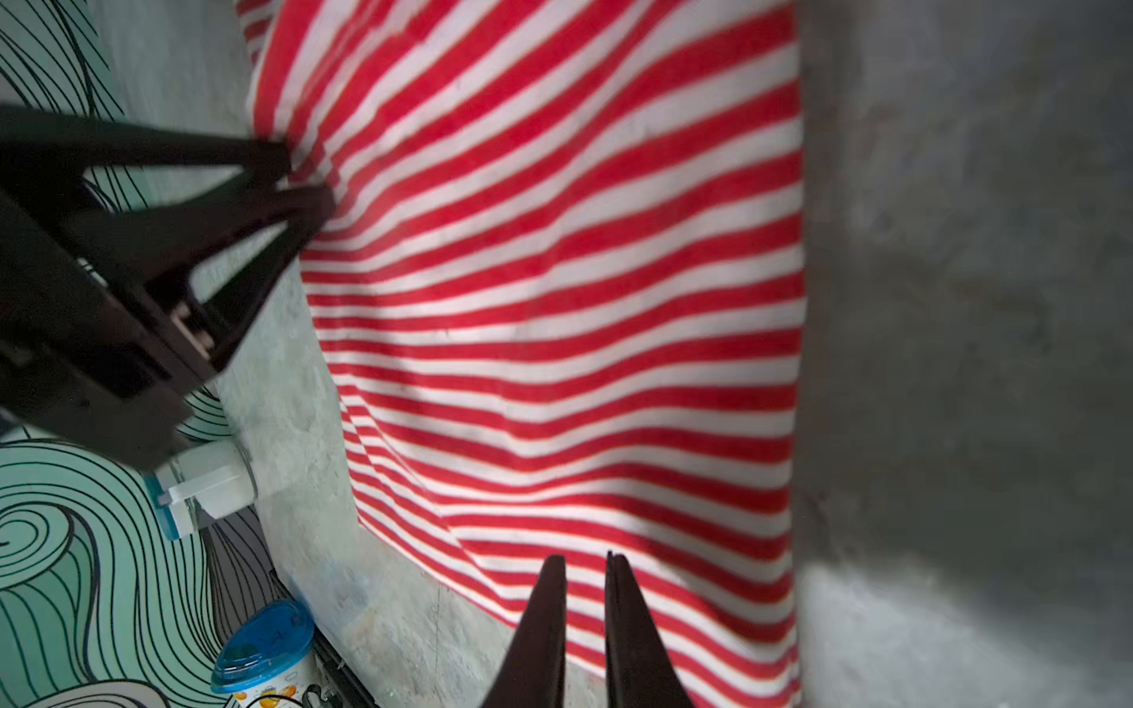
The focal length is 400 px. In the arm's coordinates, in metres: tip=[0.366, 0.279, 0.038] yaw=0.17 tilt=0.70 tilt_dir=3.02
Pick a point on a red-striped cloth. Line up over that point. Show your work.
Red-striped cloth: at (552, 264)
Where the gripper would land: (618, 530)
Error right in the picture ≈ -0.018 m
Error up in the picture ≈ 0.067 m
Picture right, in the arm's axes = (cos(yaw), sin(yaw)) = (cos(0.17), sin(0.17)) = (0.986, 0.169)
Picture up, in the arm's axes = (-sin(yaw), cos(yaw)) = (-0.169, 0.986)
Move = error right * picture right + error up * picture up = -0.018 * (0.986, 0.169) + 0.067 * (-0.169, 0.986) = (-0.029, 0.063) m
Goal = tip + move = (0.366, 0.279) + (-0.029, 0.063) = (0.337, 0.342) m
Distance to move = sqrt((-0.029)^2 + 0.063^2) = 0.069 m
Already lined up (within 0.02 m)? 0.069 >= 0.02, so no
